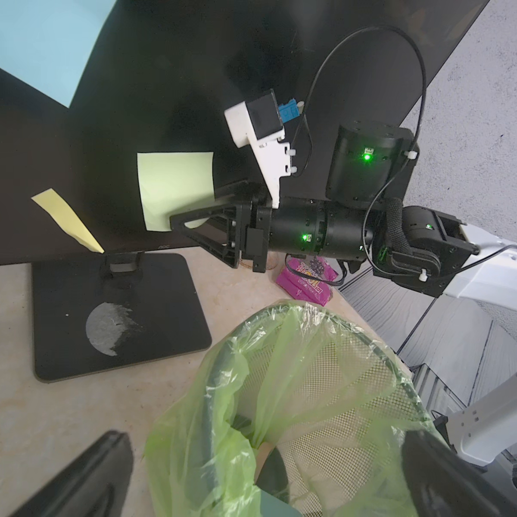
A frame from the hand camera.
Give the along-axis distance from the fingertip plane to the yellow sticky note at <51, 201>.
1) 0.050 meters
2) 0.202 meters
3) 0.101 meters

2

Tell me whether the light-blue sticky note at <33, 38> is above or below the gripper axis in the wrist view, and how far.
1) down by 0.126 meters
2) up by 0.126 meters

2

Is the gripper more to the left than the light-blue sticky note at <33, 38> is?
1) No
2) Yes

1

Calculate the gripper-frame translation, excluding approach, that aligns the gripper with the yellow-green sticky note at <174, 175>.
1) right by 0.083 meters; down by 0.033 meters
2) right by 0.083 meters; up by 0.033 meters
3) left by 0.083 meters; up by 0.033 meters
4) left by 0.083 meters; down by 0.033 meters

3

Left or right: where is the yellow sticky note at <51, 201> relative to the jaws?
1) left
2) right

1

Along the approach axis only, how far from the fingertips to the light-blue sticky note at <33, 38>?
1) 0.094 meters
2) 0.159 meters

2

